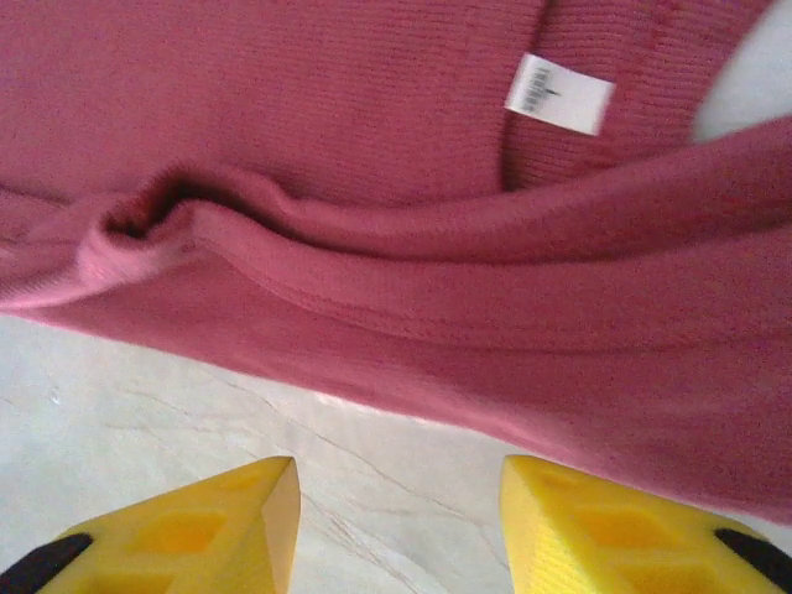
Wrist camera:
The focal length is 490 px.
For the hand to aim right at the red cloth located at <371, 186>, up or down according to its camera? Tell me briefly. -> The gripper should go up.
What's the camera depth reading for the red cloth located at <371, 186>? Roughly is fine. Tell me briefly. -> Looks like 0.13 meters.
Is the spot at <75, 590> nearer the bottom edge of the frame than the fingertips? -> Yes.
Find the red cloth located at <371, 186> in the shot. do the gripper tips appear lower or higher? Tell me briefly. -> The gripper tips are lower in the shot.
